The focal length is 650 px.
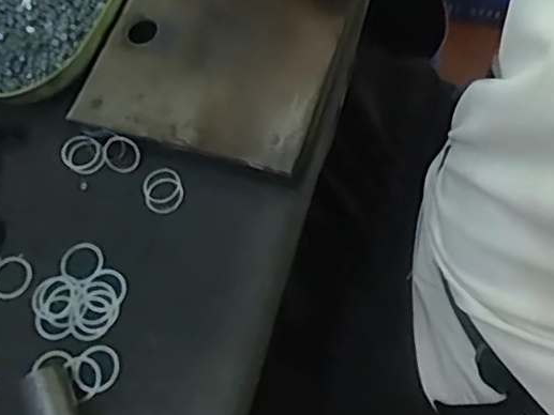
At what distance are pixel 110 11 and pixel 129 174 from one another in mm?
119

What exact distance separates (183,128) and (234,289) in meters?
0.10

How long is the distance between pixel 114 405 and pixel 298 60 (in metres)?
0.23

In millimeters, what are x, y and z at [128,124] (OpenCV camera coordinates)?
(-91, -52, 412)

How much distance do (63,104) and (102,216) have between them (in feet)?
0.25

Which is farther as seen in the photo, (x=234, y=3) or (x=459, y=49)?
(x=459, y=49)

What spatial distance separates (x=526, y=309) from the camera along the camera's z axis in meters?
0.36

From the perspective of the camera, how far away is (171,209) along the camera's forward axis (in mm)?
413

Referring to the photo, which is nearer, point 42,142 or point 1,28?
point 42,142

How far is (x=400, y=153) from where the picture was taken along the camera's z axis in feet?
2.10

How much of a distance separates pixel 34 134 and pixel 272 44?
0.16 m

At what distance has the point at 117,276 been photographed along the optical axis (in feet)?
1.30

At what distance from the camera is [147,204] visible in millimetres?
415

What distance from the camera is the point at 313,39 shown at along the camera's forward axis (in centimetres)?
41.4

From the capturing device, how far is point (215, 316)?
380mm

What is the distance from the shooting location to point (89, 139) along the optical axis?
42.7 cm

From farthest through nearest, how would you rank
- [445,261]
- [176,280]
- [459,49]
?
1. [459,49]
2. [445,261]
3. [176,280]

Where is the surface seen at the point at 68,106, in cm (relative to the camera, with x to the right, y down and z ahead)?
(-13.1, -6.5, 42.6)

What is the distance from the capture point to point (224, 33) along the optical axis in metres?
0.43

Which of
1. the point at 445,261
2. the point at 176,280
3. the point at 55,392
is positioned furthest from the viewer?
the point at 445,261

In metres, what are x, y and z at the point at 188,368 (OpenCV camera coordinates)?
(-0.048, 0.088, 0.368)

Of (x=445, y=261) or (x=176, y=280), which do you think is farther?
(x=445, y=261)

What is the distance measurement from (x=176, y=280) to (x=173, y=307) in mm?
16
